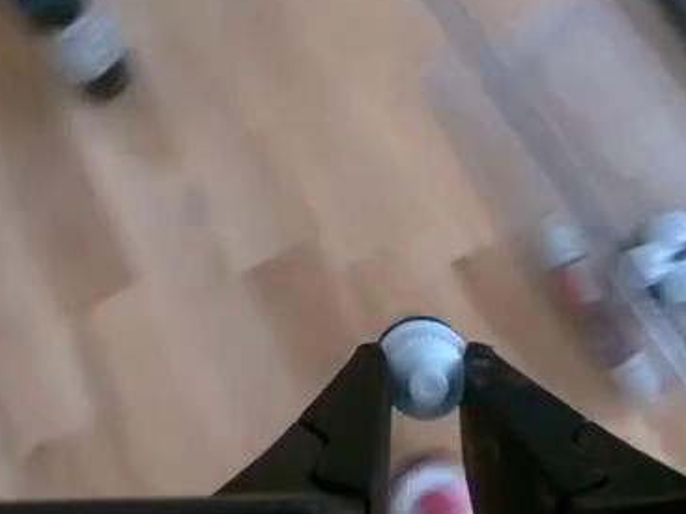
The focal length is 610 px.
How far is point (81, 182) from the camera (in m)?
0.305
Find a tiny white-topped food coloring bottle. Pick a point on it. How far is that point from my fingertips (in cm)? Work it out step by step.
Where the fingertips would meet: pixel (424, 368), depth ≈ 10.9 cm
Tiny white-topped food coloring bottle: pixel (419, 348), depth ≈ 10.3 cm
Ahead = object depth − fingertip depth = 10.3 − 10.9 = -0.6 cm
Right of the fingertips ≈ -0.1 cm
Down from the fingertips ≈ -0.4 cm
Distance = √(ahead² + right² + down²) = √((-0.6)² + (-0.1)² + (-0.4)²) = 0.7 cm
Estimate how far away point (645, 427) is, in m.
0.277
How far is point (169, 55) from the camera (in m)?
0.327
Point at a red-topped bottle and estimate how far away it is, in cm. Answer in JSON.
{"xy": [430, 507], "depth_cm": 26.3}
